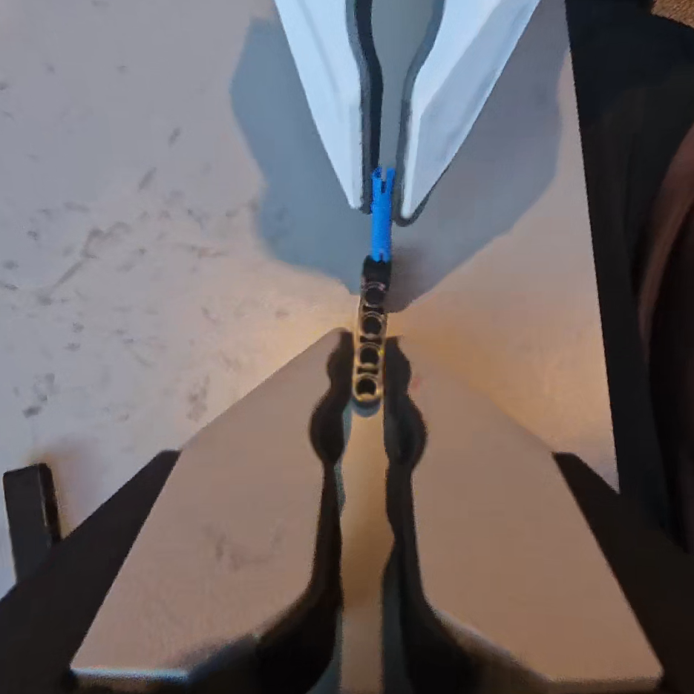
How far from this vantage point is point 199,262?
16.2 cm

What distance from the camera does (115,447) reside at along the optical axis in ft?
0.479

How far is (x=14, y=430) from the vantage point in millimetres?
146

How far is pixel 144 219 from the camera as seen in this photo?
165 mm

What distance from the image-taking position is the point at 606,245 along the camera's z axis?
10.26 inches

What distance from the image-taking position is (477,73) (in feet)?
0.378

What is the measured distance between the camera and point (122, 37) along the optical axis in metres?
0.182
